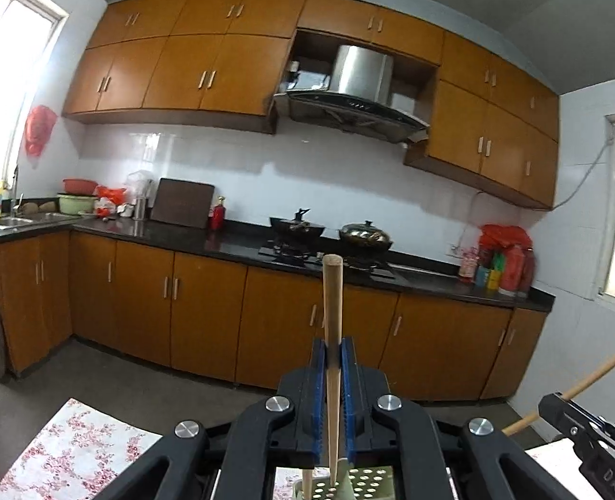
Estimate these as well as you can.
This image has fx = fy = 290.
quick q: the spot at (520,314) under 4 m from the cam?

yep

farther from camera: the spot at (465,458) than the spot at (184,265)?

nope

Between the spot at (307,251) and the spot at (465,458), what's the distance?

1.56 m

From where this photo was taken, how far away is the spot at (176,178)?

1.85 m

